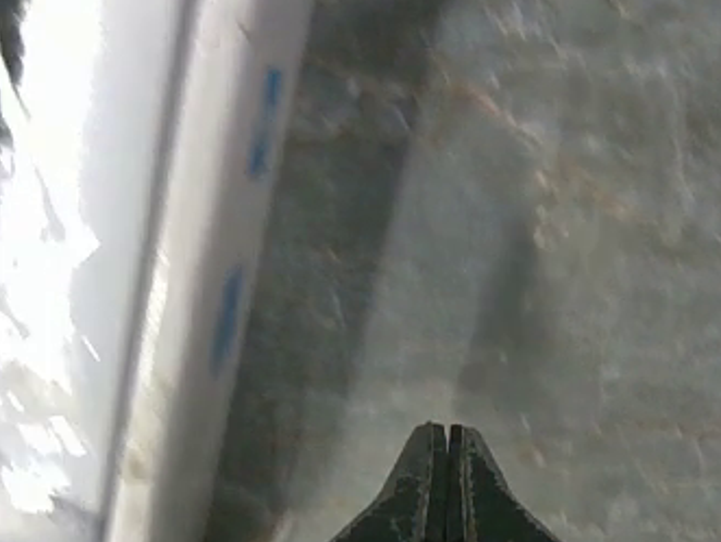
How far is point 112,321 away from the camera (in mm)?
102

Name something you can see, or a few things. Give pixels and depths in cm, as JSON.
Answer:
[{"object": "box", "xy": [179, 284], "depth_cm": 10.1}]

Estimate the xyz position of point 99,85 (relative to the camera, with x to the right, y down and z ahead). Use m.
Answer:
(-0.027, -0.019, 0.096)

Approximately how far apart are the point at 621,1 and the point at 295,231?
0.071 meters

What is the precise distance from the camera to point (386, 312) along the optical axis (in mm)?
163

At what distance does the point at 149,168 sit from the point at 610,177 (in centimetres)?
9.0

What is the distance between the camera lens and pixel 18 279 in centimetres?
10.1

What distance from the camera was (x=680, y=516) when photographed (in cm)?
16.9

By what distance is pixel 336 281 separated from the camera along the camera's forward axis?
0.163 m

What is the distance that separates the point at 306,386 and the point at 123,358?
6.8cm

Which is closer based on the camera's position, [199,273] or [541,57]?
[199,273]

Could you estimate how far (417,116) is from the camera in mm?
155

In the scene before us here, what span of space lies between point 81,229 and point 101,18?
0.023 meters

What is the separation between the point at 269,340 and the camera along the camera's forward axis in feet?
0.545

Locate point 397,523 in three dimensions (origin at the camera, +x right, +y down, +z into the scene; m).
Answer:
(0.004, 0.030, 0.098)

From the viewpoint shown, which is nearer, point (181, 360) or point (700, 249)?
point (181, 360)

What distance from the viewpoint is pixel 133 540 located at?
0.110 metres
